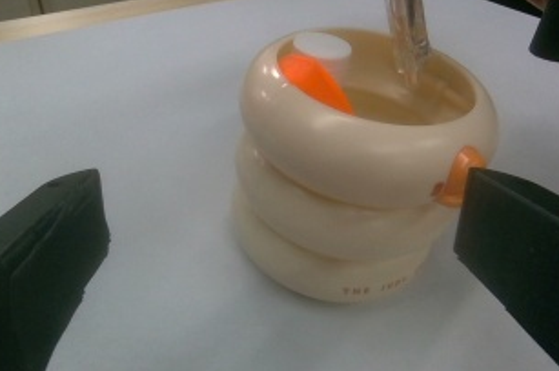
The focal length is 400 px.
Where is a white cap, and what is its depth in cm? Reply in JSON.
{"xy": [323, 46], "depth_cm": 17.0}
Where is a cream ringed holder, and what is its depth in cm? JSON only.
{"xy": [366, 168], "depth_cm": 12.8}
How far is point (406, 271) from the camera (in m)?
0.18
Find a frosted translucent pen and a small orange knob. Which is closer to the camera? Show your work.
Frosted translucent pen: pixel (405, 6), depth ≈ 15.4 cm
Small orange knob: pixel (456, 173), depth ≈ 12.8 cm
Comparison: 12.8 < 15.4
Closer: small orange knob
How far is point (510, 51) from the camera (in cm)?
42.6
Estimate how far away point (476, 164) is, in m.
0.13
